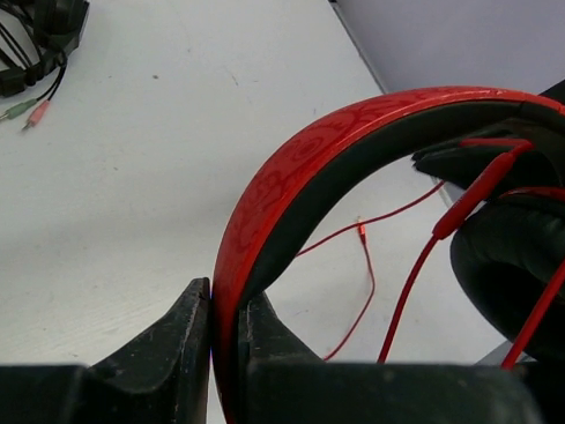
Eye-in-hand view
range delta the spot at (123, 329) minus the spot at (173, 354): 31.7 centimetres.
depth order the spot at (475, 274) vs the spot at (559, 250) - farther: The spot at (475, 274).
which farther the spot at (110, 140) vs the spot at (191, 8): The spot at (191, 8).
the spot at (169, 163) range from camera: 50.1 centimetres.
